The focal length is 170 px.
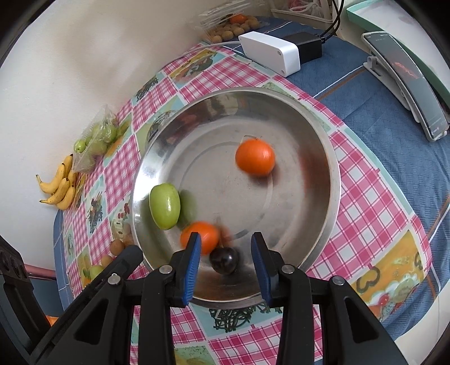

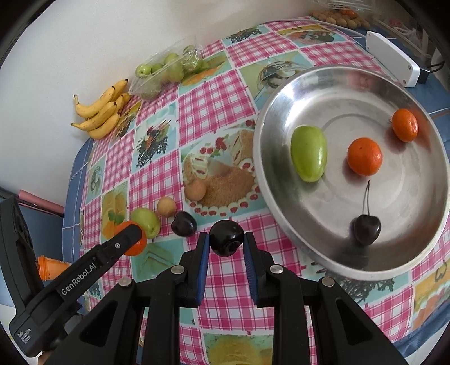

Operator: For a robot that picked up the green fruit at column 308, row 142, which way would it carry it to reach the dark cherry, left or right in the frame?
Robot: Left
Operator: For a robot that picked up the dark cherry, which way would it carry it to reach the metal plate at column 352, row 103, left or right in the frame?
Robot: Right
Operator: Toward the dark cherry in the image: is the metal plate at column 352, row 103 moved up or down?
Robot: Down
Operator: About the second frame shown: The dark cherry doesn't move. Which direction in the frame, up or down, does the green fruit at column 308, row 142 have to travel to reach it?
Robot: Down
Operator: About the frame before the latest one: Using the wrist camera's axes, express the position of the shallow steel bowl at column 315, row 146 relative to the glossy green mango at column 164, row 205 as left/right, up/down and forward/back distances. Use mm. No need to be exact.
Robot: Right by 143 mm, up by 55 mm and back by 47 mm
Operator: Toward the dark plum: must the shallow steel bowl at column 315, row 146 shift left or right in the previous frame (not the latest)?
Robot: Left
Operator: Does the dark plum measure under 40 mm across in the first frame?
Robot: Yes
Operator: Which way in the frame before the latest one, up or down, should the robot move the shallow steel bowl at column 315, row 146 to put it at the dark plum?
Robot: Down
